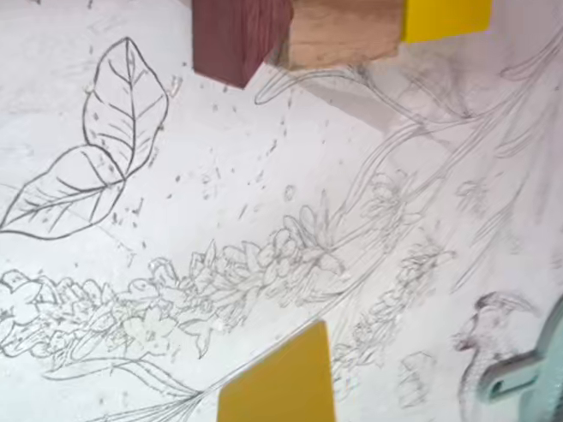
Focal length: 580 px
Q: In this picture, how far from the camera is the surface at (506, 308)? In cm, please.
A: The surface at (506, 308) sits about 42.0cm away.
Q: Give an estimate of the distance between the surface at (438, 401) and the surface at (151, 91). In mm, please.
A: Approximately 295mm.
